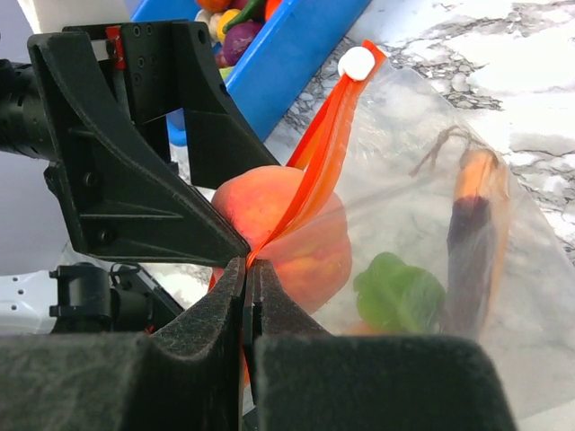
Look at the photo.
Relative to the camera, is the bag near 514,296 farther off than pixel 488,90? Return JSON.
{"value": false}
